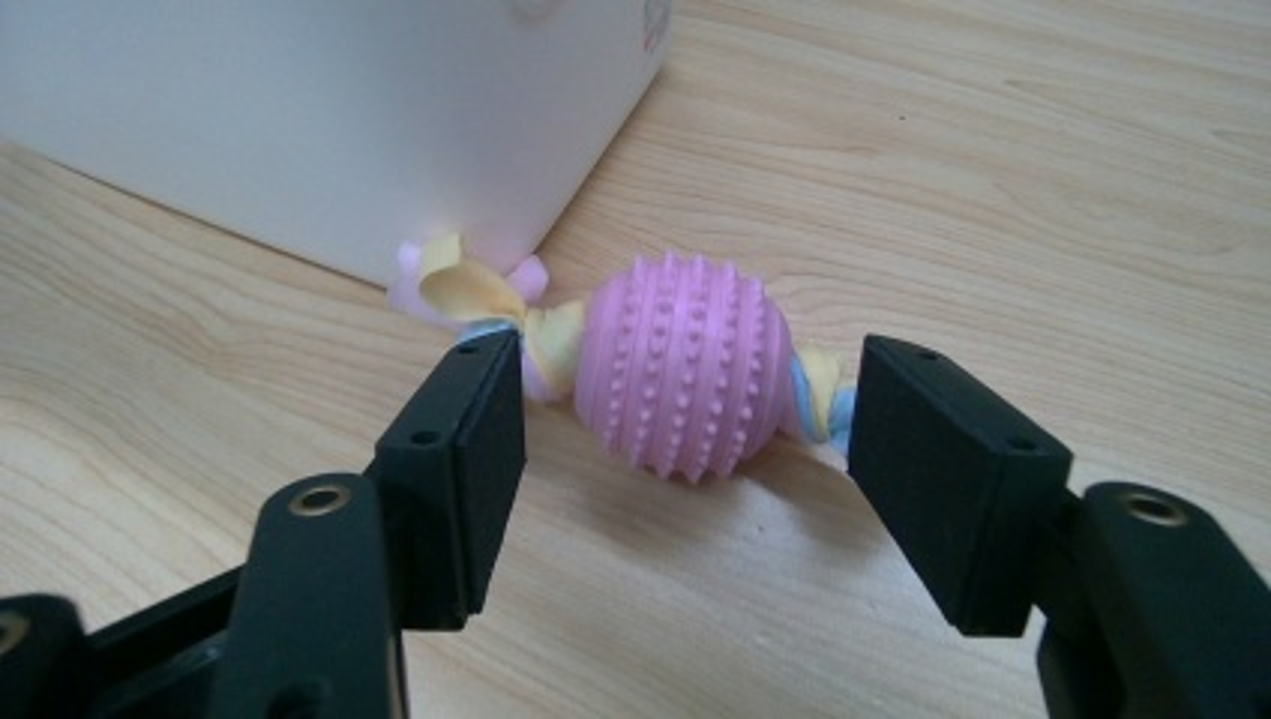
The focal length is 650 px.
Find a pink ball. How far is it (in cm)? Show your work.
Location: (681, 390)
Edges: (671, 471), (702, 258)
Apparent size = sqrt((702 - 671)^2 + (471 - 258)^2) = 215 px
True size: about 5.3 cm
Depth = focal length * true size / apparent size = 650 * 5.3 / 215 = 16.0 cm
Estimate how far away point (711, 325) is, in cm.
15.0
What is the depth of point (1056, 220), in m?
0.23
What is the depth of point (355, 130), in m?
0.15
